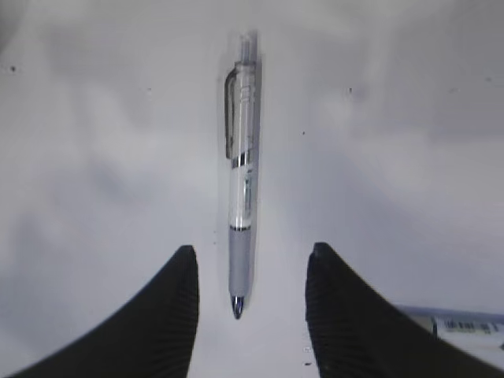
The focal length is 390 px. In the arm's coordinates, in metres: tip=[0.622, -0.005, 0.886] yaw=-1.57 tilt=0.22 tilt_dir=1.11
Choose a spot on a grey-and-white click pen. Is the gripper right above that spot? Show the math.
Grey-and-white click pen: at (242, 177)
Spot straight below the gripper: (280, 168)
Error right in the image ≈ -0.019 m
Error up in the image ≈ -0.005 m
Image right, in the arm's axes = (cos(yaw), sin(yaw)) = (cos(-1.57), sin(-1.57)) = (0.001, -1.000)
Image up, in the arm's axes = (-sin(yaw), cos(yaw)) = (1.000, 0.001)
Move = error right × image right + error up × image up = -0.019 × (0.001, -1.000) + (-0.005) × (1.000, 0.001) = (-0.005, 0.019) m
Goal = tip + move = (0.622, -0.005) + (-0.005, 0.019) = (0.617, 0.014) m
Distance to move = √((-0.005)² + 0.019²) = 0.01965 m
Lined up (within 0.02 m)? 0.01965 < 0.02, so yes
